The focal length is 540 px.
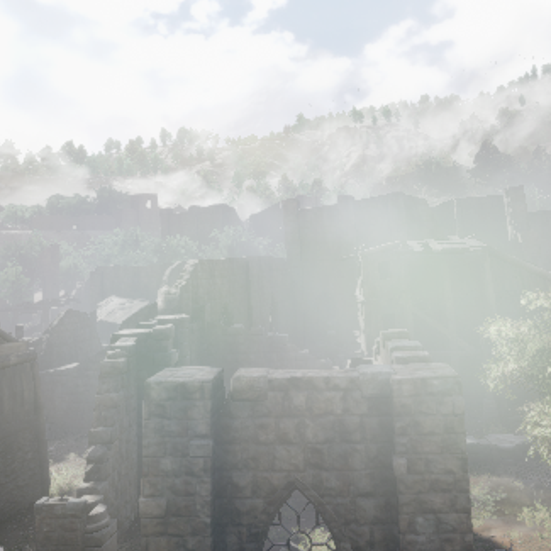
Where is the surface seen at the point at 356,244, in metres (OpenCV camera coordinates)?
(6.99, -2.70, 45.59)

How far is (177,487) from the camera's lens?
11.0 meters

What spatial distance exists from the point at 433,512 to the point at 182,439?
15.6ft

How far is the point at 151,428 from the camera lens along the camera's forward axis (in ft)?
36.2

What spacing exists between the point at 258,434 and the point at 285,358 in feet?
63.4

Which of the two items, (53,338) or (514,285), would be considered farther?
(53,338)

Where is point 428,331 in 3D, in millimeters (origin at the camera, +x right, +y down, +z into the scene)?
(8958, 3092, 32003)

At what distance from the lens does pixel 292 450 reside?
11.1 m

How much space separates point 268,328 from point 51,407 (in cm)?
1529

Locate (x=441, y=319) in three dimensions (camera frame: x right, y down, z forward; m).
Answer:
(9.73, 2.42, 31.81)

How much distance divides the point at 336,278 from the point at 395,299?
16378mm

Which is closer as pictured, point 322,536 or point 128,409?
point 322,536

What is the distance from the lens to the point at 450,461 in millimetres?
10440

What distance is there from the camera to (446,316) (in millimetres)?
29860

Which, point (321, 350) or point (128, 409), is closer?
point (128, 409)

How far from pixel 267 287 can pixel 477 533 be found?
24677 mm

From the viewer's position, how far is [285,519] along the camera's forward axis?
20.6 meters

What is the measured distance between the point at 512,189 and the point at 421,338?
2139cm

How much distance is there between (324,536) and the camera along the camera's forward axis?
19269 millimetres

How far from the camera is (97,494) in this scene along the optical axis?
18.1 metres

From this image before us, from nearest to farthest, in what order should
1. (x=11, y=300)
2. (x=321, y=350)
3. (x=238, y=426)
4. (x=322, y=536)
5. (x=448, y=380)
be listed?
(x=448, y=380), (x=238, y=426), (x=322, y=536), (x=321, y=350), (x=11, y=300)

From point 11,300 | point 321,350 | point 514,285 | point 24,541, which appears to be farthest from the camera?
point 11,300

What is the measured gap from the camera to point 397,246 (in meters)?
30.1
